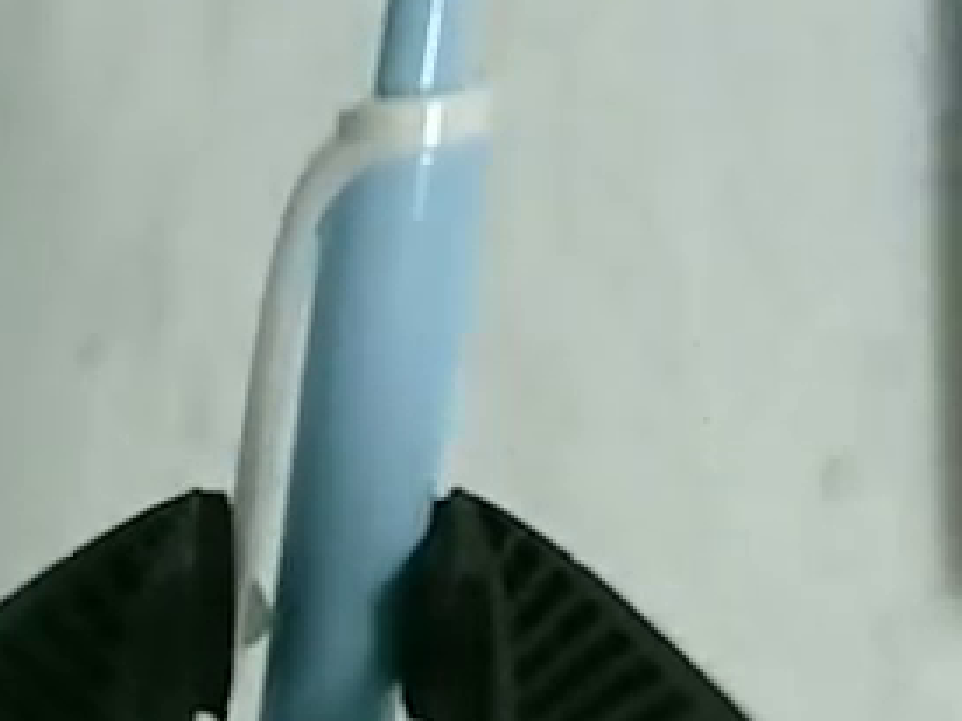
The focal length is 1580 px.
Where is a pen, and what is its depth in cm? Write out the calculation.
Position in the image: (365, 316)
Opposite edges: (237, 534), (406, 559)
Size in pixels = sqrt((406 - 237)**2 + (559 - 534)**2) = 171 px
Actual size ~ 1.5 cm
Distance from the camera = focal length * actual size / size in pixels = 1580 * 1.5 / 171 = 13.9 cm
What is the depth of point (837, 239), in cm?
27.1
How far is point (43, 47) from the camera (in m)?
0.28
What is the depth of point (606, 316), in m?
0.27
